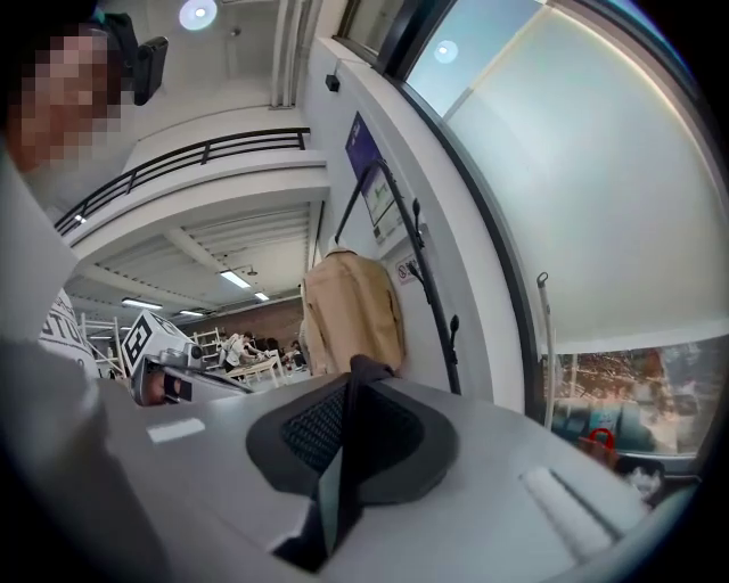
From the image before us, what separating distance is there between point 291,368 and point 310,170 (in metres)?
5.231

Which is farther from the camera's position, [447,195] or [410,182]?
[410,182]

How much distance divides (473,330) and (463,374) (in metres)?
0.212

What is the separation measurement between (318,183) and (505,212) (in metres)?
1.739

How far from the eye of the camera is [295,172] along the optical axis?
160.4 centimetres

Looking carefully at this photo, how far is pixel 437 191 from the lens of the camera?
55.4 centimetres

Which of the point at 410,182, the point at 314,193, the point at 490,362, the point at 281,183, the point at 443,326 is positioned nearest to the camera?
the point at 443,326

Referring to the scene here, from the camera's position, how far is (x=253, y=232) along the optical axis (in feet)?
8.085

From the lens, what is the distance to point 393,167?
2.246ft

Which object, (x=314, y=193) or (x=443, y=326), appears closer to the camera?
(x=443, y=326)

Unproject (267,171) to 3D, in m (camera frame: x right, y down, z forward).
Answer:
(-1.007, -1.252, 1.489)

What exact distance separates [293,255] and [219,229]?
6.056 ft

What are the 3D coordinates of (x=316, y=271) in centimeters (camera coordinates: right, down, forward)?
(-26.8, -10.1, 98.7)

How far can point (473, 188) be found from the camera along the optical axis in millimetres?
615

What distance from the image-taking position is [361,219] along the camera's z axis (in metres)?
1.142

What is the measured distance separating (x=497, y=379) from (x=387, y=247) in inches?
30.14

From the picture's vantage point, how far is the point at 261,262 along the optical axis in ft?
11.702

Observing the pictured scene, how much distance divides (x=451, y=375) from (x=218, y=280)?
5.048 meters

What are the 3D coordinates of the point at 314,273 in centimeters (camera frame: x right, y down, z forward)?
(-27.2, -8.7, 97.7)

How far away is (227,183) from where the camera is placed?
4.320 ft

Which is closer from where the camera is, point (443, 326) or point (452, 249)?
point (443, 326)

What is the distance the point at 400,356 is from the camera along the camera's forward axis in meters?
0.963

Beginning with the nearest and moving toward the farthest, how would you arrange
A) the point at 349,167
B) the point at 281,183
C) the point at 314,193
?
1. the point at 349,167
2. the point at 281,183
3. the point at 314,193
